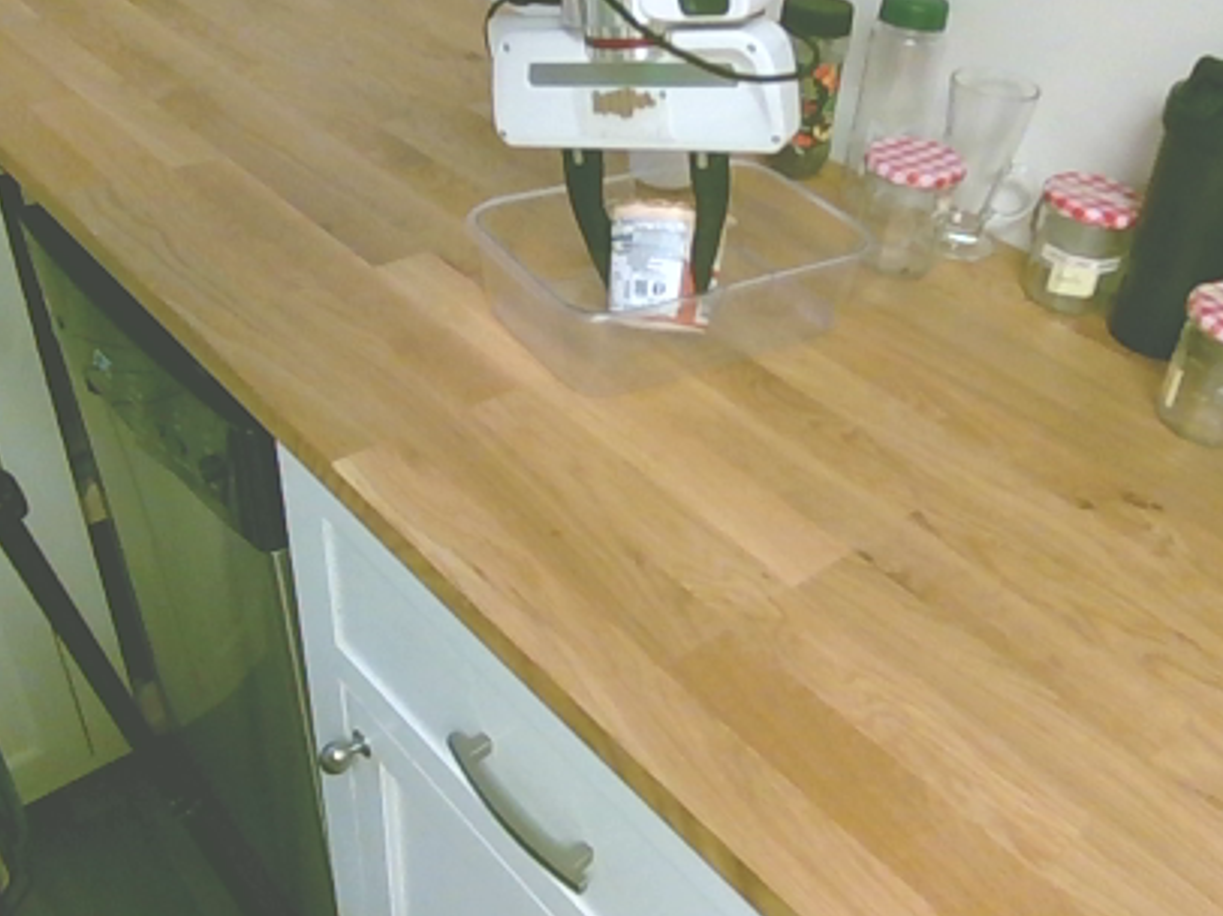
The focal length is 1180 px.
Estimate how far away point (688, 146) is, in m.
0.739
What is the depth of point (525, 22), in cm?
73.4
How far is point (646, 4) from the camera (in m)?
0.673
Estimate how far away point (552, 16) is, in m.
0.736
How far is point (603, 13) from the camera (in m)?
0.681
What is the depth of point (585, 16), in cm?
68.9
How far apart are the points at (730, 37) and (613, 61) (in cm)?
8.4
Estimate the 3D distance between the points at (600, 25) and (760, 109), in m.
0.105
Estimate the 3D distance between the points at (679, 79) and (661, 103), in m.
0.019
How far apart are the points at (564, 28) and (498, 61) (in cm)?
5.3
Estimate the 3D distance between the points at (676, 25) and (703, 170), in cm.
9.1
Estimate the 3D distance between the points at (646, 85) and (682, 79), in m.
0.024
